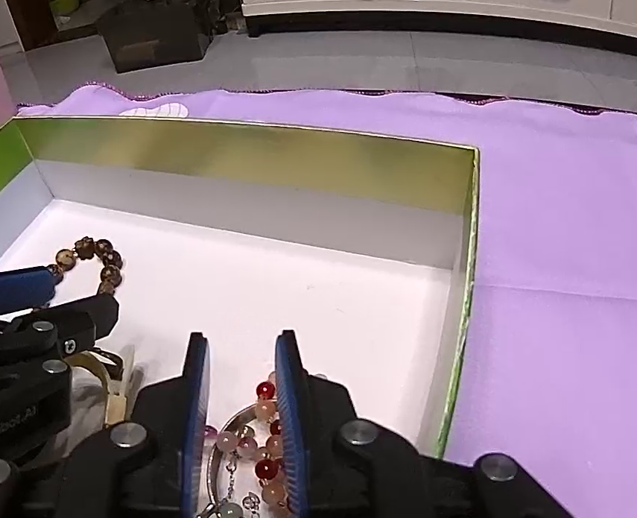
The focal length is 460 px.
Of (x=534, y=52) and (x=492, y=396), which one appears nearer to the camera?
(x=492, y=396)

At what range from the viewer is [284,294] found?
0.727 feet

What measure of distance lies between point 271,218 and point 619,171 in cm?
24.8

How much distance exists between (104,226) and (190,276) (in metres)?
0.08

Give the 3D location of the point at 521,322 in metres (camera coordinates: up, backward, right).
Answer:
(-0.031, -0.203, 0.098)

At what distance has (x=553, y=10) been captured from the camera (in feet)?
4.43

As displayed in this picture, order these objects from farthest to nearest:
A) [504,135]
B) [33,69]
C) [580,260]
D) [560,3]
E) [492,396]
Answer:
[33,69]
[560,3]
[504,135]
[580,260]
[492,396]

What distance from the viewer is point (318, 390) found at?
9.7 cm

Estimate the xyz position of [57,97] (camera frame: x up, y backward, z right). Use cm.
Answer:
(62.4, -148.3, -99.3)

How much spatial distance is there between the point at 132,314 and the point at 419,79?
51.14 inches

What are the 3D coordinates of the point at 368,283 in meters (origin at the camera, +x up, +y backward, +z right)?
(-0.012, -0.222, 0.024)

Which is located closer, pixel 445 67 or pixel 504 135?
pixel 504 135

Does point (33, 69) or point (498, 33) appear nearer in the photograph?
point (498, 33)

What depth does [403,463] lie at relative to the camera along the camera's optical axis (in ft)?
0.24

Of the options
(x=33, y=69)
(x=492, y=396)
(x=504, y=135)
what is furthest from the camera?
(x=33, y=69)

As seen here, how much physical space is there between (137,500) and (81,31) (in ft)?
8.96

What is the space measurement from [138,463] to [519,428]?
155mm

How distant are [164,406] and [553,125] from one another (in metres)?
0.34

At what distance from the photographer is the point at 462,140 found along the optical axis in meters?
0.30

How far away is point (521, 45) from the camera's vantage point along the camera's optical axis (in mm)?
1461

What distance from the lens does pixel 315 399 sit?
9.5 cm

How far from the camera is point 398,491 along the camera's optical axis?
0.07 m

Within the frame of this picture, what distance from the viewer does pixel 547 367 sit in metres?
0.19
